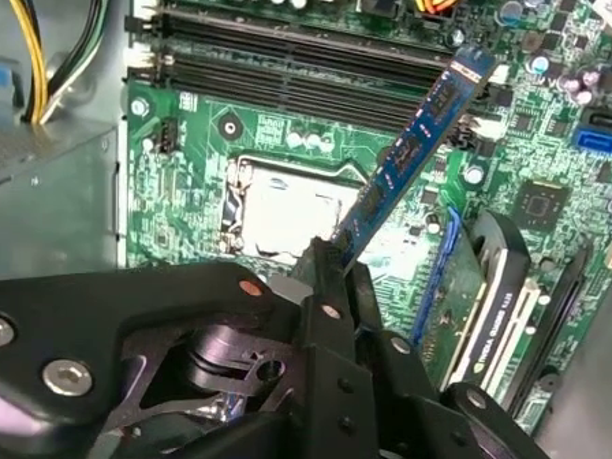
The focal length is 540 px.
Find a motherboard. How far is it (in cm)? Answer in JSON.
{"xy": [271, 97], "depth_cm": 23.8}
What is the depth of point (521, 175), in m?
0.243
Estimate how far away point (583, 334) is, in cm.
27.7
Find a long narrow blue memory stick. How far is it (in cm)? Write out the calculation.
Position in the image: (462, 81)
Endpoints: (340, 248), (483, 51)
Size in the image = √((483 − 340)² + (248 − 51)²) = 243 px
Physical size ≈ 6.5 cm
Distance = focal length × physical size ÷ size in the image = 540 × 6.5 ÷ 243 = 14.4 cm
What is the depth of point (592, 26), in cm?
21.0
